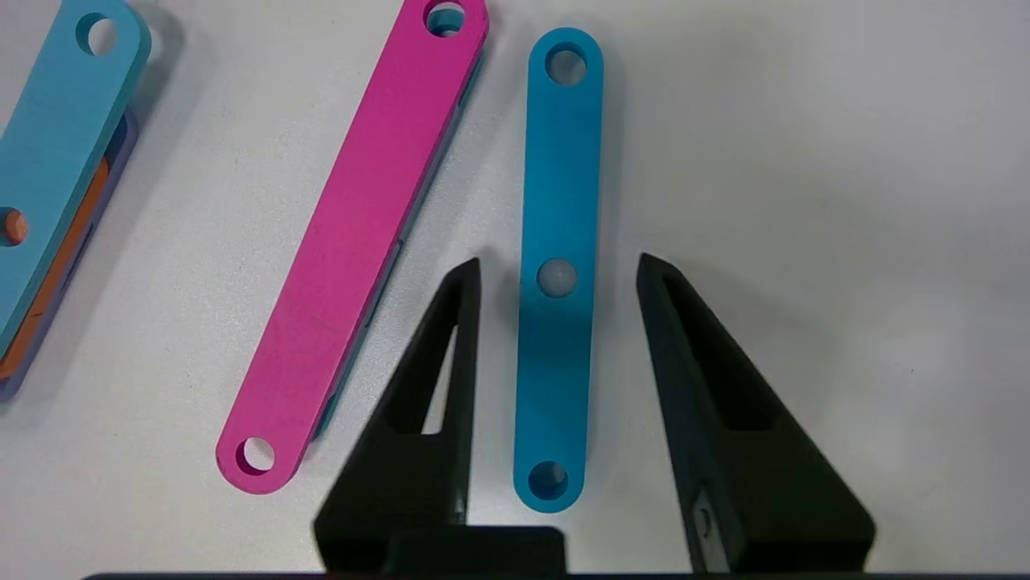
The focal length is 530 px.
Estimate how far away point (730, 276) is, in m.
0.132
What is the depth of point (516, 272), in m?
0.133
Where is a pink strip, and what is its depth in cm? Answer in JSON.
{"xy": [353, 242], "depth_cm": 12.0}
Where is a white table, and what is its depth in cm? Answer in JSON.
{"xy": [805, 201], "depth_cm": 13.1}
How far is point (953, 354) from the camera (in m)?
0.133
